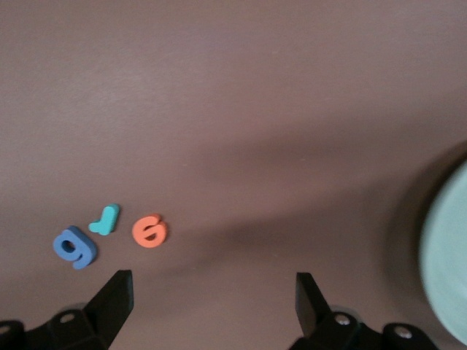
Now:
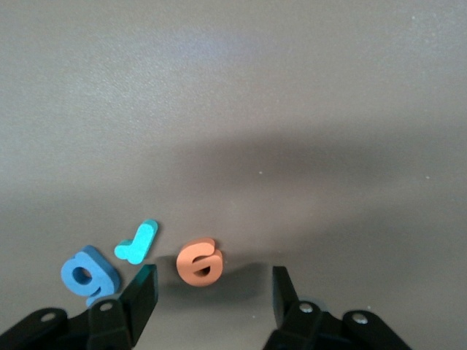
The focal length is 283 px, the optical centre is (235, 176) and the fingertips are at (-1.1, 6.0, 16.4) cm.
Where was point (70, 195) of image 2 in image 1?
[55, 191]
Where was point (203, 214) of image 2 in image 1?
[149, 197]
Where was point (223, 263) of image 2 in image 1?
[166, 231]
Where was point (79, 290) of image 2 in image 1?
[67, 257]
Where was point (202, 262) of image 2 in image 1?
[150, 230]
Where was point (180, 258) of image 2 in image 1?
[134, 228]
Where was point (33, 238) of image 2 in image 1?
[32, 223]
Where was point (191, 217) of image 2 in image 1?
[141, 200]
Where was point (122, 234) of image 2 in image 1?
[94, 215]
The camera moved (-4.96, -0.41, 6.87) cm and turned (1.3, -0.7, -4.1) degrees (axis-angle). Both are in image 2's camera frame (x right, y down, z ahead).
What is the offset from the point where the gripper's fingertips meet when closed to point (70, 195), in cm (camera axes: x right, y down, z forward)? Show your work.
Match in image 1: (55, 191)
Lens distortion: small, but the point shifts too little to triangulate reliably
Depth ≈ 15.8 cm
Right of the camera = (x − centre x) × depth ÷ focal length = (70 − 235) × 15.8 ÷ 283 = -9.2 cm
Down from the camera = (y − centre y) × depth ÷ focal length = (195 − 176) × 15.8 ÷ 283 = 1.1 cm
From the fingertips = (right, down, depth) − fingertips = (-9.2, 1.1, 15.8) − (-1.1, 6.0, 16.4) = (-8.1, -4.9, -0.6) cm
Would closing now pinch that exact spot? no
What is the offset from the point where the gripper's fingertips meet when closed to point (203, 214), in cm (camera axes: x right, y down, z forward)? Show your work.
Match in image 1: (149, 197)
Lens distortion: small
Corrected for the turn = (149, 197) rotated by (-1.3, 0.7, 4.1) degrees = (151, 197)
Disparity in x = 151 − 203 = -52 px
Pixels from centre = 151 − 235 = -84 px
Depth = (focal length × move right − pixels from centre × move ahead) ÷ disparity = (283 × (-4.96) − (-84) × 6.87) ÷ (-52) = (-1403.68 − (-577.08)) ÷ (-52) = -826.6 ÷ (-52) = 15.9 cm
Right of the camera = (x − centre x) × depth ÷ focal length = (203 − 235) × 15.9 ÷ 283 = -1.8 cm
Down from the camera = (y − centre y) × depth ÷ focal length = (214 − 176) × 15.9 ÷ 283 = 2.1 cm
From the fingertips = (right, down, depth) − fingertips = (-1.8, 2.1, 15.9) − (-1.1, 6.0, 16.4) = (-0.7, -3.9, -0.5) cm
Would closing now pinch that exact spot? no
